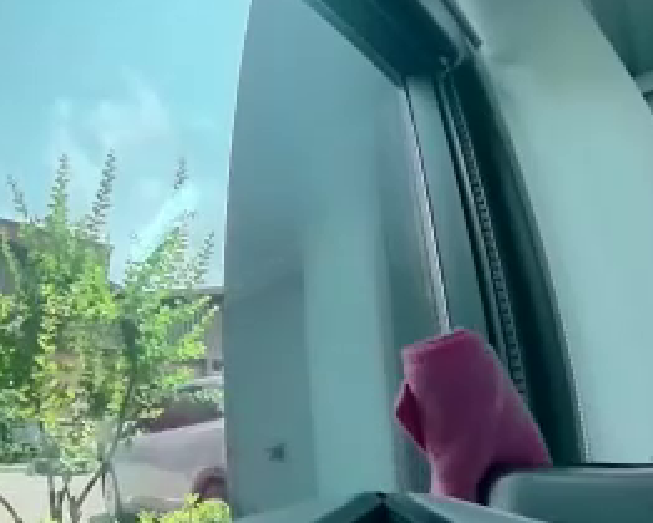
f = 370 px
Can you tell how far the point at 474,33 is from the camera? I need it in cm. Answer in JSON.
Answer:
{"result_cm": 62.4}
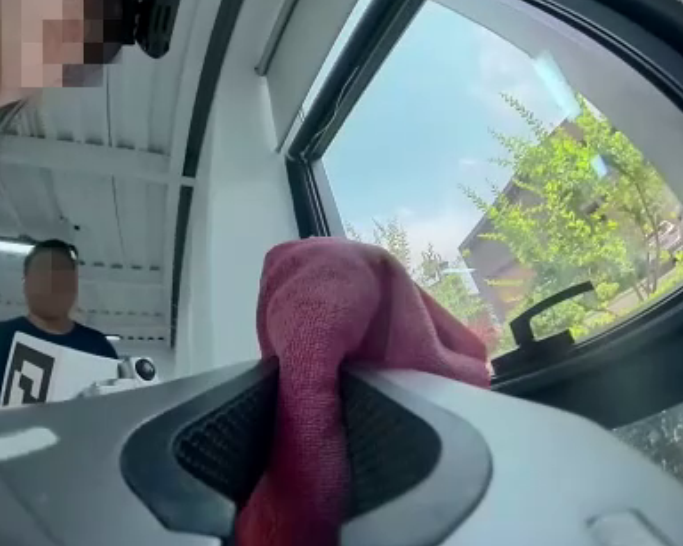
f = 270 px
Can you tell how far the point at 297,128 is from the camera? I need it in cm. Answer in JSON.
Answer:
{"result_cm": 75.7}
